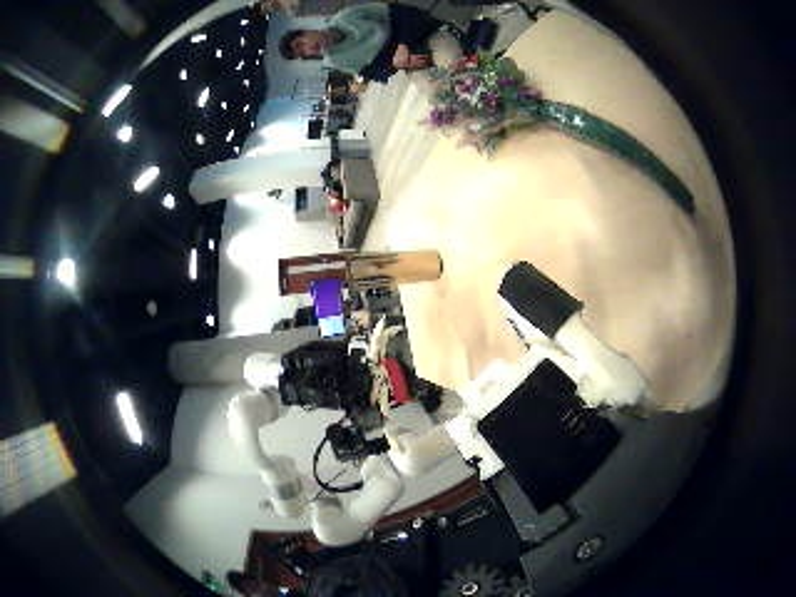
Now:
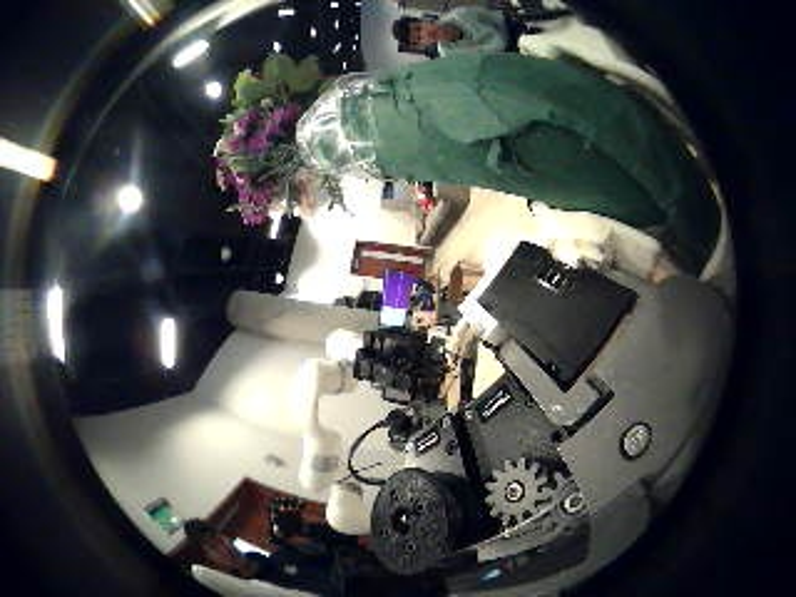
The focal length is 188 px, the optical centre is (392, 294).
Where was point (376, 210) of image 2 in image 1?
[292, 224]
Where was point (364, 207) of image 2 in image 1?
[280, 224]
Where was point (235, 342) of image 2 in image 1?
[188, 400]
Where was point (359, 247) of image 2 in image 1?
[284, 266]
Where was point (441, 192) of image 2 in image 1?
[351, 193]
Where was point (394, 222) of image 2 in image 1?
[312, 232]
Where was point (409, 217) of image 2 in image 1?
[326, 224]
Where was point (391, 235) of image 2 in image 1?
[313, 245]
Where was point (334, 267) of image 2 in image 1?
[264, 293]
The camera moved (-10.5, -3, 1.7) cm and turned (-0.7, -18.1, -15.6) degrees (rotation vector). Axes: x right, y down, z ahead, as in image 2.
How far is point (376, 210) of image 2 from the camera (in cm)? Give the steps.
In image 1: (292, 224)
Lens distortion: too large to triangulate
Depth: about 461.6 cm
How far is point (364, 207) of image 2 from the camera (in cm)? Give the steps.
In image 1: (280, 224)
Lens distortion: too large to triangulate
Depth: about 459.0 cm
